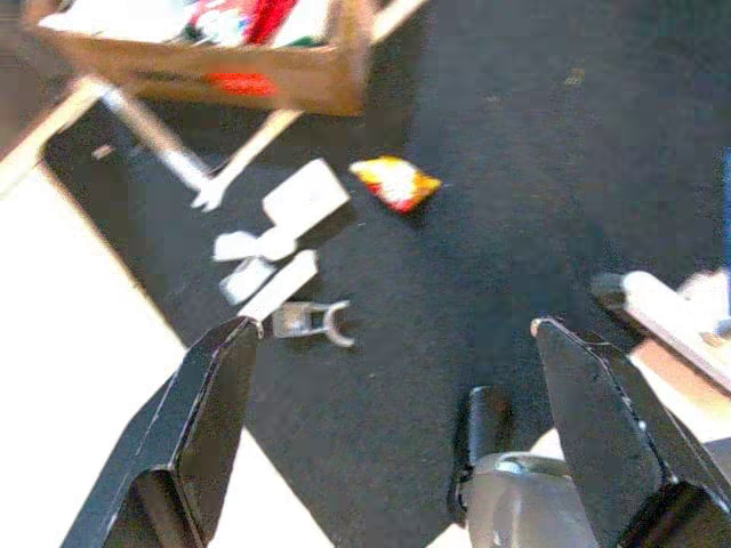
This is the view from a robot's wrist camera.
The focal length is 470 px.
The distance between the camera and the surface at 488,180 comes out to 702 millimeters.
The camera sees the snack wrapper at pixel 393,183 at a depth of 681 millimeters.
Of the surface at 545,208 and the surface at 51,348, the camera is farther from the surface at 51,348.
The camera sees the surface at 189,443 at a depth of 69 millimeters.
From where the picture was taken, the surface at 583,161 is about 685 millimeters away.
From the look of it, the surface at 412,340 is 688 millimeters from the camera.
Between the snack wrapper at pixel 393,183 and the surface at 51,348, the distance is 664 millimeters.
